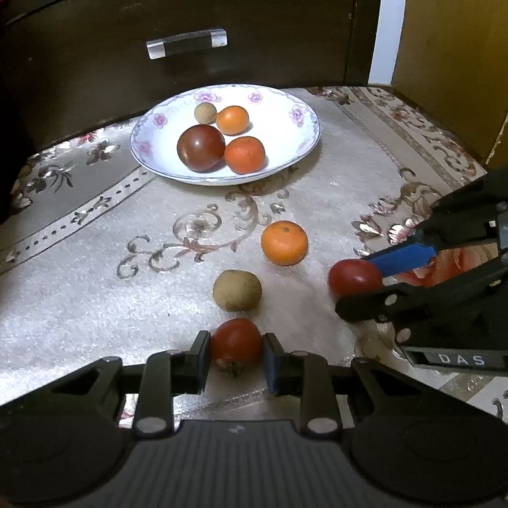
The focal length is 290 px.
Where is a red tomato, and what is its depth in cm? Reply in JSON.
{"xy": [236, 343], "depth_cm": 13.9}
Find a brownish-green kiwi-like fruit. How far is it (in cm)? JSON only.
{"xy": [237, 290], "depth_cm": 16.9}
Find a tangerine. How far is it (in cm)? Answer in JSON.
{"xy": [283, 243], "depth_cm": 18.4}
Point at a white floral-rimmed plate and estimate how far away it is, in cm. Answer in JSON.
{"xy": [285, 106], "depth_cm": 27.5}
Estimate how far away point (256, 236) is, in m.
0.21
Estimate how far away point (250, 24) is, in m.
0.25
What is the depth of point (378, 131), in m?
0.28
